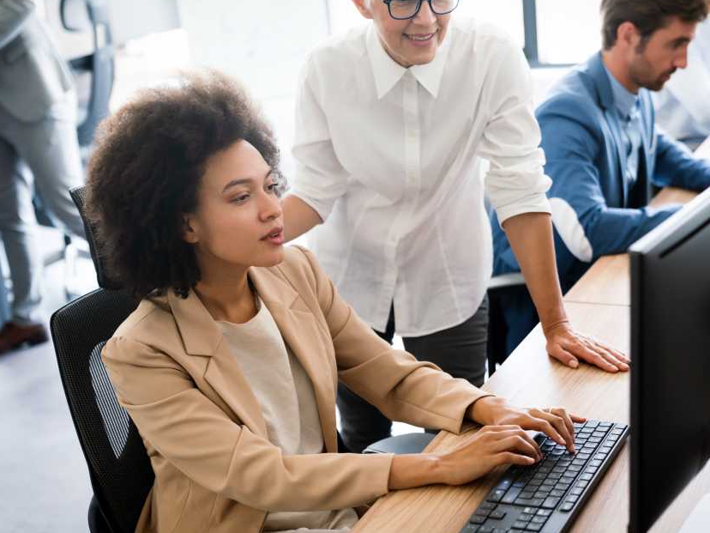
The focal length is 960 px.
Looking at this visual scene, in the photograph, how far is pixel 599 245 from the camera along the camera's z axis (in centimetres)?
222

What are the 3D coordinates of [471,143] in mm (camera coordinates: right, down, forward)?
(227, -240, 1882)

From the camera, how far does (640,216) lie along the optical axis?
7.17 feet

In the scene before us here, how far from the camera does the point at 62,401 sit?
344 cm

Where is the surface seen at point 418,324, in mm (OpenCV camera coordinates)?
(132, 120, 2020)

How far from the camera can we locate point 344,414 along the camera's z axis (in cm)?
201

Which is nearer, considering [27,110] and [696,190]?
[696,190]

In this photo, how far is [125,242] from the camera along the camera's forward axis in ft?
4.56

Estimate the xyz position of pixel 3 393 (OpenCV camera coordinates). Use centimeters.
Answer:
(-128, 46, 354)

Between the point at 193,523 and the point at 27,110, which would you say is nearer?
the point at 193,523

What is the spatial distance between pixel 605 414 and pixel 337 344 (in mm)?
448

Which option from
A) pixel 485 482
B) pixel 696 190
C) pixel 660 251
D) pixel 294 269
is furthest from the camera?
pixel 696 190

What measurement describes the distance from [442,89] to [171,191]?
66cm

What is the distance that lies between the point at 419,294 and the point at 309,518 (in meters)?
0.68

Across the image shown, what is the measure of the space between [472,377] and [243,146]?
83 centimetres

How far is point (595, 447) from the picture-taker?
1334 mm

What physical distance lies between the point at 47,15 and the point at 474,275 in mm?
2628

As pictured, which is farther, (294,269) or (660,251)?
(294,269)

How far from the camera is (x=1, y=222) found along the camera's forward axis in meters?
3.92

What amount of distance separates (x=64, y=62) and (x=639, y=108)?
2415 millimetres

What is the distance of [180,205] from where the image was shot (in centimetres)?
140

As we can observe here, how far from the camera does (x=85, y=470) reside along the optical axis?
294 cm

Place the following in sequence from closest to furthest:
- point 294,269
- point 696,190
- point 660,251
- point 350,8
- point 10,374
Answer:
point 660,251 → point 294,269 → point 696,190 → point 10,374 → point 350,8
